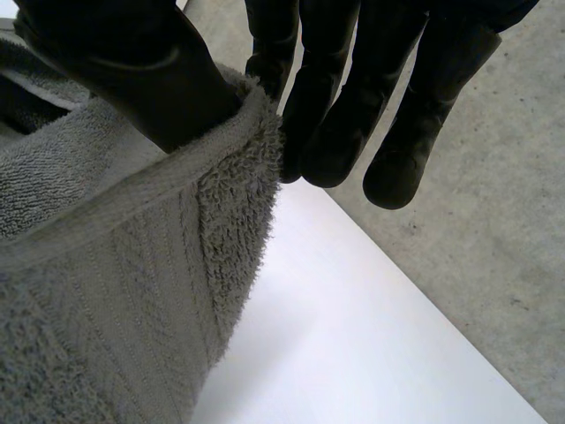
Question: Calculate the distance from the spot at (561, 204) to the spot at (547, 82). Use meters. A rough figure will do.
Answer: approx. 0.19 m

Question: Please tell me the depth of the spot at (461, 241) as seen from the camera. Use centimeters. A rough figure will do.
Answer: approx. 61 cm

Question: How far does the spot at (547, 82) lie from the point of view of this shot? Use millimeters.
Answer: approx. 528 mm

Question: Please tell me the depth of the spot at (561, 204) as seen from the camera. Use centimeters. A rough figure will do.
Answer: approx. 53 cm

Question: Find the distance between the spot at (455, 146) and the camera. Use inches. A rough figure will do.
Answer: approx. 24 in

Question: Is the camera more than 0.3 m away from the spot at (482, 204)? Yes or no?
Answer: yes

